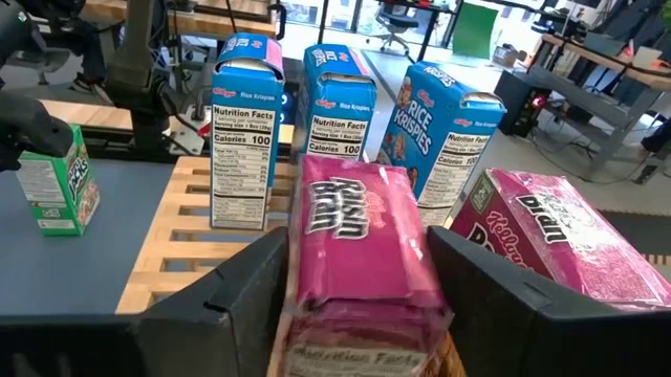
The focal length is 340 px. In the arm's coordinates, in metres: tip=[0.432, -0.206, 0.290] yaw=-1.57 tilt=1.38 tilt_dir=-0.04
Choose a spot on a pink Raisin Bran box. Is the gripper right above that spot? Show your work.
Pink Raisin Bran box: at (369, 325)
Where the gripper would land: (366, 245)
Gap right in the picture ~ -0.002 m
Gap up in the picture ~ -0.031 m
Picture right, in the arm's axes = (cos(yaw), sin(yaw)) = (cos(-1.57), sin(-1.57)) = (0.001, -1.000)
Picture up, in the arm's axes = (-sin(yaw), cos(yaw)) = (1.000, 0.001)
Move = gap right * picture right + gap up * picture up = -0.002 * (0.001, -1.000) + (-0.031) * (1.000, 0.001) = (-0.031, 0.002) m
Goal = tip + move = (0.432, -0.206) + (-0.031, 0.002) = (0.401, -0.204) m
Length of the move = sqrt((-0.031)**2 + 0.002**2) = 0.031 m
Lined up (within 0.02 m)? 0.031 >= 0.02, so no
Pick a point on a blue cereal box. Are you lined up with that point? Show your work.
Blue cereal box: at (247, 83)
Where the gripper would land: (366, 245)
Gap right in the picture ~ -0.062 m
Gap up in the picture ~ 0.107 m
Picture right, in the arm's axes = (cos(yaw), sin(yaw)) = (cos(-1.57), sin(-1.57)) = (0.001, -1.000)
Picture up, in the arm's axes = (-sin(yaw), cos(yaw)) = (1.000, 0.001)
Move = gap right * picture right + gap up * picture up = -0.062 * (0.001, -1.000) + 0.107 * (1.000, 0.001) = (0.107, 0.062) m
Goal = tip + move = (0.432, -0.206) + (0.107, 0.062) = (0.539, -0.144) m
Length of the move = sqrt(0.107**2 + 0.062**2) = 0.124 m
Lined up (within 0.02 m)? 0.124 >= 0.02, so no
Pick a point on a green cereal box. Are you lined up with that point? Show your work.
Green cereal box: at (59, 186)
Where the gripper would land: (366, 245)
Gap right in the picture ~ -0.286 m
Gap up in the picture ~ 0.241 m
Picture right, in the arm's axes = (cos(yaw), sin(yaw)) = (cos(-1.57), sin(-1.57)) = (0.001, -1.000)
Picture up, in the arm's axes = (-sin(yaw), cos(yaw)) = (1.000, 0.001)
Move = gap right * picture right + gap up * picture up = -0.286 * (0.001, -1.000) + 0.241 * (1.000, 0.001) = (0.241, 0.286) m
Goal = tip + move = (0.432, -0.206) + (0.241, 0.286) = (0.673, 0.080) m
Length of the move = sqrt(0.241**2 + 0.286**2) = 0.374 m
Lined up (within 0.02 m)? 0.374 >= 0.02, so no
